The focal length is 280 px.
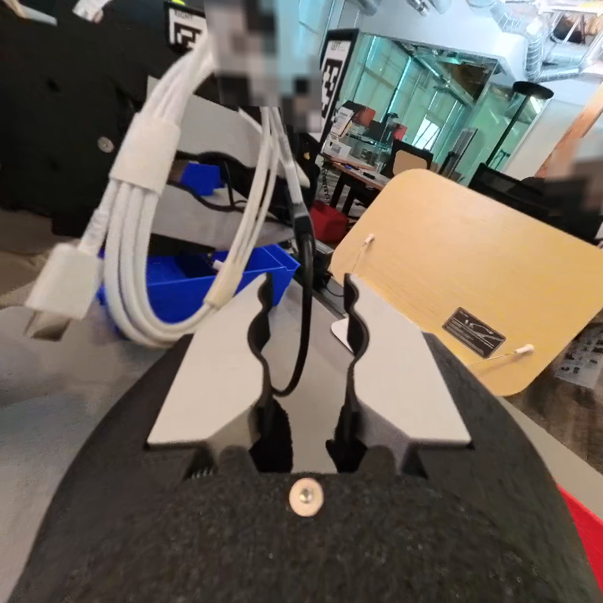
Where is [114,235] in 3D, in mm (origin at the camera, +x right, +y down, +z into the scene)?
(-55, -20, 86)

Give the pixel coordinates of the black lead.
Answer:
[304, 316]

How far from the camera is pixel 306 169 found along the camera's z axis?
136.3cm

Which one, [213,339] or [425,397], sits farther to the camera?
[213,339]

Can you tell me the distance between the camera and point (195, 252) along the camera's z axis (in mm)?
161

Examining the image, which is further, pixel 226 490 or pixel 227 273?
pixel 227 273

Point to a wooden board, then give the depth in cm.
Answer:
(465, 277), 40.2 cm

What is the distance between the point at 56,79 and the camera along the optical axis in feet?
0.386

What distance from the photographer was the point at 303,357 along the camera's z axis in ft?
0.554

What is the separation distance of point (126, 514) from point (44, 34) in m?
0.167

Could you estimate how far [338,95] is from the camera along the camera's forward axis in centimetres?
83.6

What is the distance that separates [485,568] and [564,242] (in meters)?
0.465

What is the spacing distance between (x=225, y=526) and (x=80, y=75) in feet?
0.552

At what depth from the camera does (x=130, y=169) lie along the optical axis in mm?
84

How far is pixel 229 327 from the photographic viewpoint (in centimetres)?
9.6

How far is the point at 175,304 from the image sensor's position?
40.0 cm

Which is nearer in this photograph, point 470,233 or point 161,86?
point 161,86

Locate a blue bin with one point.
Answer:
(208, 284)

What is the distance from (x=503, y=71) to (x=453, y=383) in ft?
21.208

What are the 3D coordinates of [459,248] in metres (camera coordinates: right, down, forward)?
(0.239, -0.079, 0.414)
